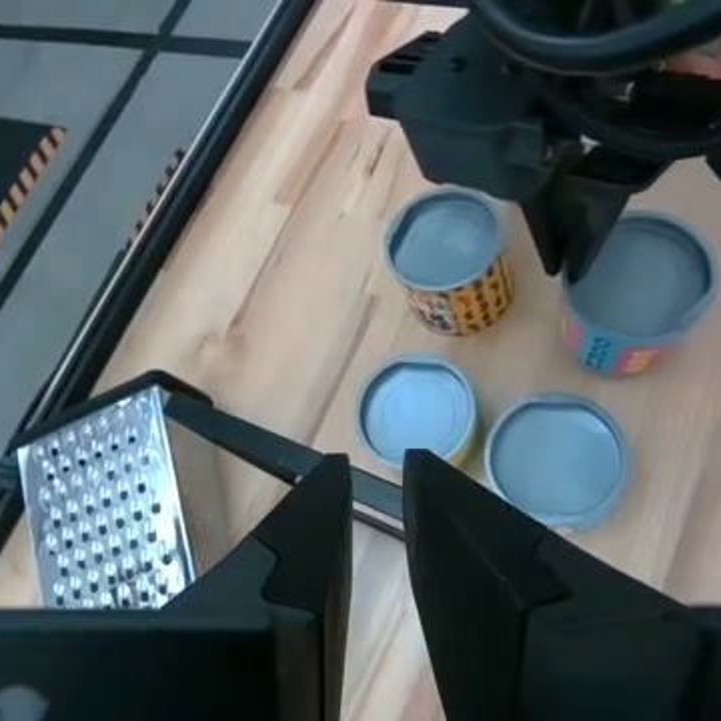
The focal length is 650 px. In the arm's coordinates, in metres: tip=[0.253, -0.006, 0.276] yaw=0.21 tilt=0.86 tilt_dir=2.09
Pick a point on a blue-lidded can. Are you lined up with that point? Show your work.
Blue-lidded can: pixel (641, 297)
Spot straight below the gripper: (509, 622)
Error right in the picture ≈ 0.085 m
Error up in the picture ≈ 0.131 m
Picture right, in the arm's axes = (cos(yaw), sin(yaw)) = (cos(0.21), sin(0.21)) = (0.978, 0.208)
Picture up, in the arm's axes = (-sin(yaw), cos(yaw)) = (-0.208, 0.978)
Move = error right × picture right + error up × picture up = 0.085 × (0.978, 0.208) + 0.131 × (-0.208, 0.978) = (0.056, 0.146) m
Target = tip + move = (0.253, -0.006) + (0.056, 0.146) = (0.309, 0.140) m
Distance to move = √(0.056² + 0.146²) = 0.156 m
Lined up (within 0.02 m)? 0.156 ≥ 0.02, so no
